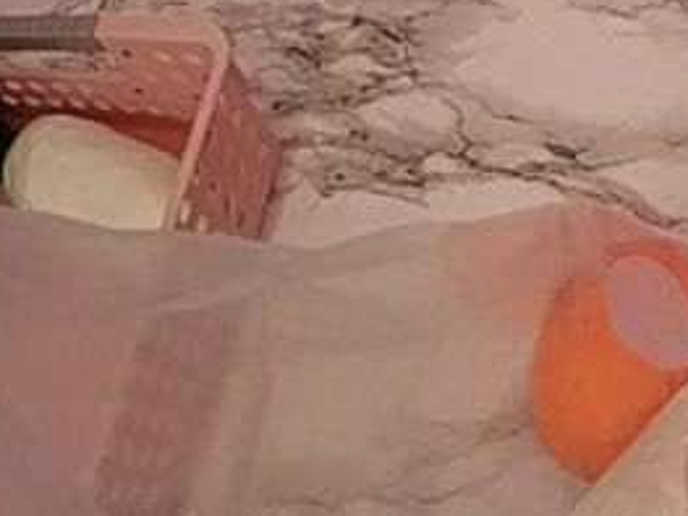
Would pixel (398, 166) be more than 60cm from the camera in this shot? Nope
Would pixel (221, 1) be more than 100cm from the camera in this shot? Nope
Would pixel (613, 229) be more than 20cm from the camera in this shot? Yep
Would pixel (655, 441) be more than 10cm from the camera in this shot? Yep
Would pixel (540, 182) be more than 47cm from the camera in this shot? Nope
